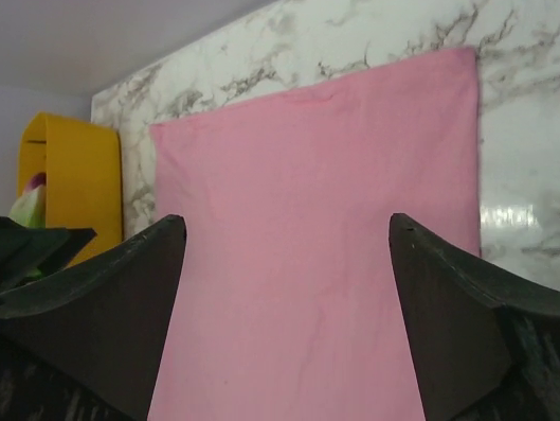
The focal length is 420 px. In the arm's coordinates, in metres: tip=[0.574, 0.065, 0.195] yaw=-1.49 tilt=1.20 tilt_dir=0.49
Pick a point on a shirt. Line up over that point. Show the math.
Shirt: at (310, 231)
Going straight down, the gripper lands at: (486, 226)
Offset right in the image ≈ -0.160 m
Offset up in the image ≈ -0.001 m
Image right, in the arm's axes = (cos(yaw), sin(yaw)) = (cos(-1.49), sin(-1.49)) = (0.081, -0.997)
Image up, in the arm's axes = (-sin(yaw), cos(yaw)) = (0.997, 0.081)
Move = offset right × image right + offset up × image up = -0.160 × (0.081, -0.997) + (-0.001) × (0.997, 0.081) = (-0.014, 0.159) m
Target = tip + move = (0.574, 0.065) + (-0.014, 0.159) = (0.560, 0.224) m
Length of the move = √((-0.014)² + 0.159²) = 0.160 m
Lined up before the move (within 0.02 m)? 0.160 ≥ 0.02, so no
